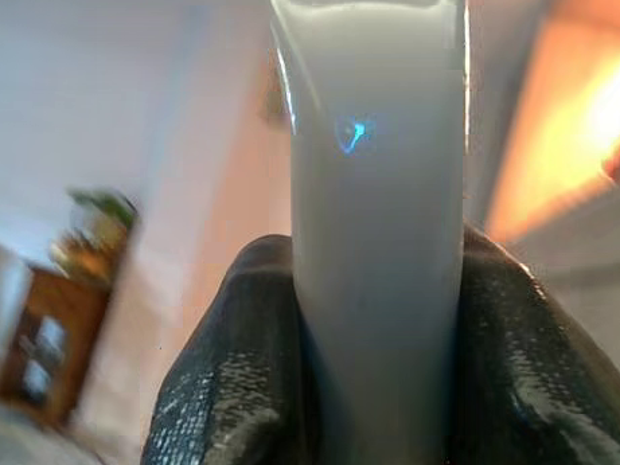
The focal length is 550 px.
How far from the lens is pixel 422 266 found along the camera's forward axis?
6.2 cm

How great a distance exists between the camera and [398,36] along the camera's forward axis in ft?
0.211

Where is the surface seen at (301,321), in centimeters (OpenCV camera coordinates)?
(-0.1, 1.1, 6.5)

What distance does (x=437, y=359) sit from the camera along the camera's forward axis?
0.065 m

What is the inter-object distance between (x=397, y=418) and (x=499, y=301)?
19mm

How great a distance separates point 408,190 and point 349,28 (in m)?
0.021

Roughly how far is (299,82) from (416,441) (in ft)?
0.150

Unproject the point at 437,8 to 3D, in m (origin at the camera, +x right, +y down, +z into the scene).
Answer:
(0.015, -0.027, 0.066)

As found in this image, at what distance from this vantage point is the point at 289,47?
0.066m

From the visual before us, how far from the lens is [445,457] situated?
0.068 meters

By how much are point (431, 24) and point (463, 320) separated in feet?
0.113

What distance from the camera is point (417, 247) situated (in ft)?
0.202

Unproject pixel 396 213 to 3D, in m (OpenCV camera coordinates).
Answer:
(0.009, -0.002, 0.061)

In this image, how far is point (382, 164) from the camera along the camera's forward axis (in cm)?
6.1

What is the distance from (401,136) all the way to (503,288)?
20 millimetres

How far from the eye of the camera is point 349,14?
65 mm

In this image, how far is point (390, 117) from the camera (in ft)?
0.204
